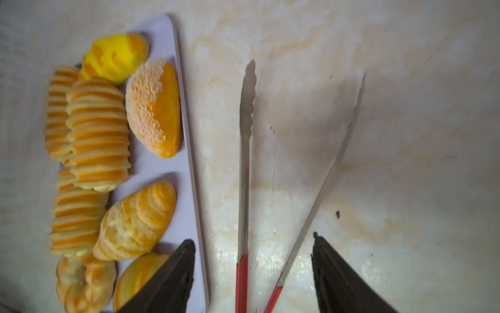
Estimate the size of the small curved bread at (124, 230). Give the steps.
Real size ~ 12.6 cm
Endpoints: (92, 249), (175, 202)
Apparent size = sqrt((175 - 92)**2 + (249 - 202)**2) = 95 px
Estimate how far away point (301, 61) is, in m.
0.184
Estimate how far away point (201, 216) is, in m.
0.213
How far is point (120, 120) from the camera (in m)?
0.246
